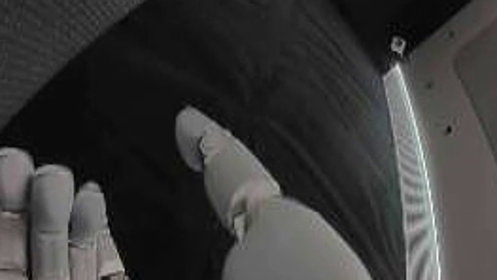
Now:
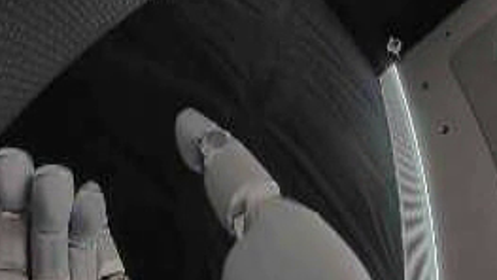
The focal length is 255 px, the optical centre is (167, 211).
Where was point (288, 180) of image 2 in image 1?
[290, 177]
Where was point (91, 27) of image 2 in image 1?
[96, 20]
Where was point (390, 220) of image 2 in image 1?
[392, 219]
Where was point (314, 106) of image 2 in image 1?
[317, 104]
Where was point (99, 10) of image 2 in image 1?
[104, 3]
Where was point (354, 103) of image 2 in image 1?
[357, 101]
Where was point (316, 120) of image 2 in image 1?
[319, 118]
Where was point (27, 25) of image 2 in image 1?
[33, 15]
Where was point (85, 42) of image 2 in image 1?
[91, 35]
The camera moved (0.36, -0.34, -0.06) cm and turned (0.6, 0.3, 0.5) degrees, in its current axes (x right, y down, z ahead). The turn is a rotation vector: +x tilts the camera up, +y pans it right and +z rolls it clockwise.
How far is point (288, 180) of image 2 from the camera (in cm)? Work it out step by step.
Same point in image 1: (290, 177)
Lens distortion: too large to triangulate
Depth ≈ 96.3 cm
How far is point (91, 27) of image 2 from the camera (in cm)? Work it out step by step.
Same point in image 1: (96, 20)
Lens distortion: too large to triangulate
Depth ≈ 28.6 cm
